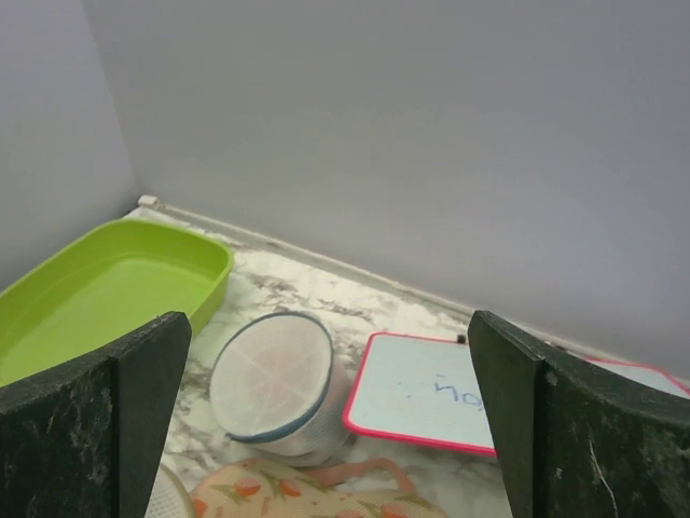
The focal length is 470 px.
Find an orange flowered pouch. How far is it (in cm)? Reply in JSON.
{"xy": [253, 490], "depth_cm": 51.4}
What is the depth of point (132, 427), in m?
0.11
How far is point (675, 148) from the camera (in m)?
0.54
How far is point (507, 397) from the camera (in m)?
0.12
